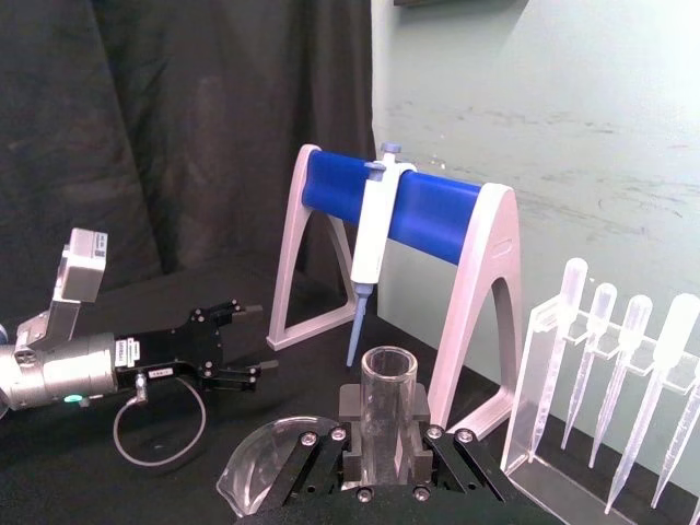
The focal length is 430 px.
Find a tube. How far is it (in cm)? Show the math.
Location: (387, 387)
Edges: (361, 415), (412, 417)
Size in the image = √((412 - 361)² + (417 - 415)²) = 51 px
True size ≈ 1.7 cm
Distance = focal length × true size / size in the image = 430 × 1.7 / 51 = 14.3 cm
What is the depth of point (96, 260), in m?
0.309
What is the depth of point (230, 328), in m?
0.663
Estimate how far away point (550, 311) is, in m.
0.343
